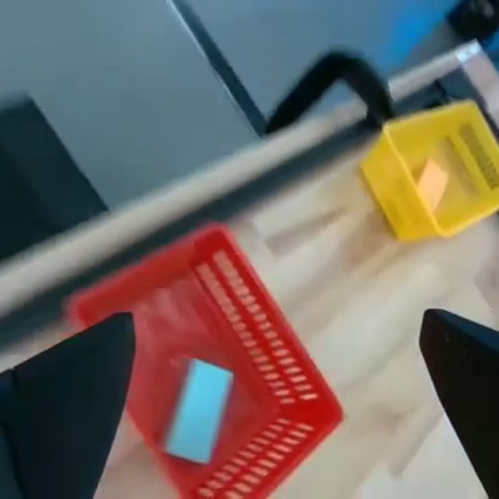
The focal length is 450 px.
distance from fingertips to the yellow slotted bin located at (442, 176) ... 41.1 cm.
